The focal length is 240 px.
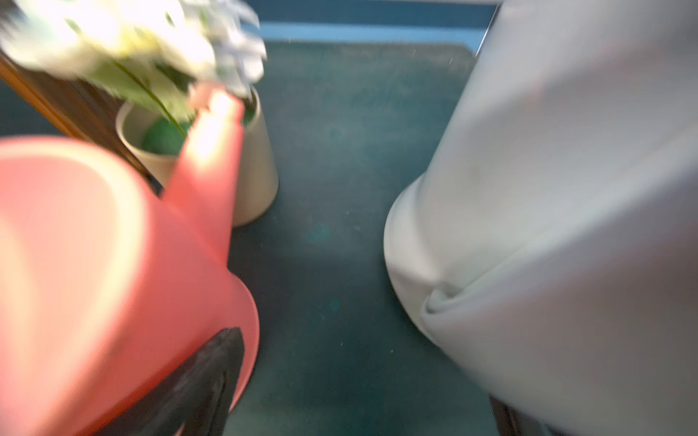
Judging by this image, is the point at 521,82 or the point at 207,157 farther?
the point at 207,157

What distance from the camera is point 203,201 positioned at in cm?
11.3

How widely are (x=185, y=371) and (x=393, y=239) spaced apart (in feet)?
0.452

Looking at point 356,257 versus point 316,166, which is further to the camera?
point 316,166

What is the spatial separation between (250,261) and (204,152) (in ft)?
0.316

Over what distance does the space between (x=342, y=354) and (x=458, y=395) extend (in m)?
0.076

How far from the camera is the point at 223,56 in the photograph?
0.119m

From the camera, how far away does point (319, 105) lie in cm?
29.9

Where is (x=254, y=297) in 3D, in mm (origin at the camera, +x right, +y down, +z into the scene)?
(-67, 58, 176)

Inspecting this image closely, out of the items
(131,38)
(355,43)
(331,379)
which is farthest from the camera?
(355,43)

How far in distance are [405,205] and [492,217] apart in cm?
8.4

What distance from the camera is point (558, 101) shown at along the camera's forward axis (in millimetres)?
70

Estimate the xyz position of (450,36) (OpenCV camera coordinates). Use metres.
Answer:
(0.169, -0.268, 0.406)

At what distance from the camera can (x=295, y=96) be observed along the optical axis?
0.305 meters

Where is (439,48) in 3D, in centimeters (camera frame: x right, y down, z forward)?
(14.9, -24.5, 39.7)

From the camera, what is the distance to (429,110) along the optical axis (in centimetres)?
30.7

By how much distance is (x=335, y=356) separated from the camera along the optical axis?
160mm

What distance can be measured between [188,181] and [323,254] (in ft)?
0.362

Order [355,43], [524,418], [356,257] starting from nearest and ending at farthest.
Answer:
[524,418] < [356,257] < [355,43]

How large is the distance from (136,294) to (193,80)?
0.101m

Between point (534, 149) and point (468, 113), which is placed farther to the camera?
point (468, 113)

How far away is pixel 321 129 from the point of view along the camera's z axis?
0.906 feet

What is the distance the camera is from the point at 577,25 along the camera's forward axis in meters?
0.063
